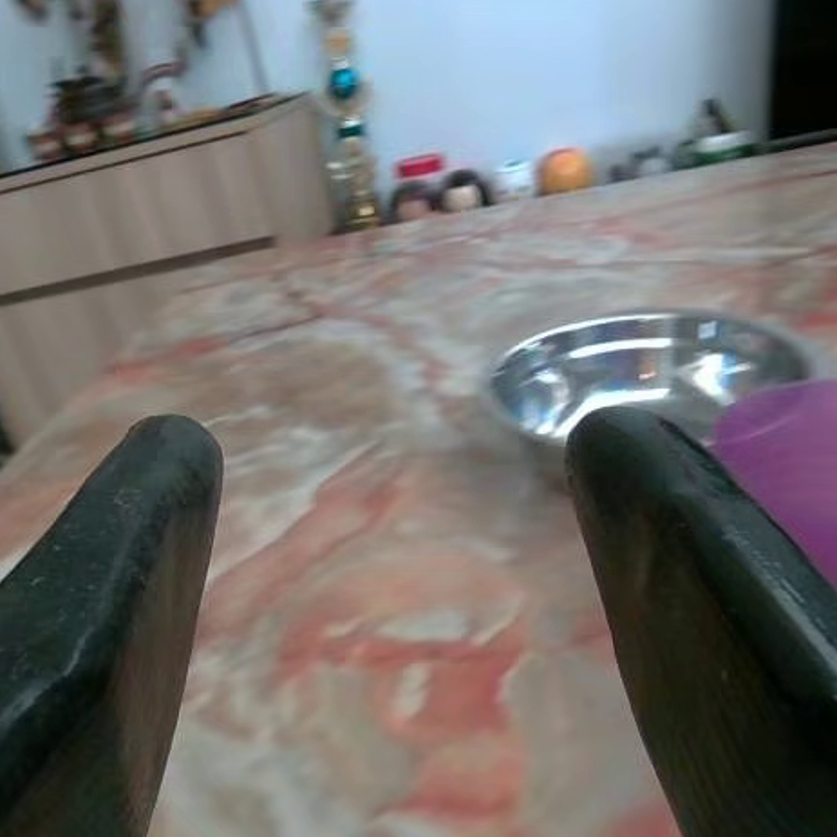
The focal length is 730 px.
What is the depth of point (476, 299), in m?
0.62
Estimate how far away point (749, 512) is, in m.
0.07
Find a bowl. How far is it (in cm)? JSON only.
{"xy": [680, 366], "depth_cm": 36.6}
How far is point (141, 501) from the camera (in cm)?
7.7
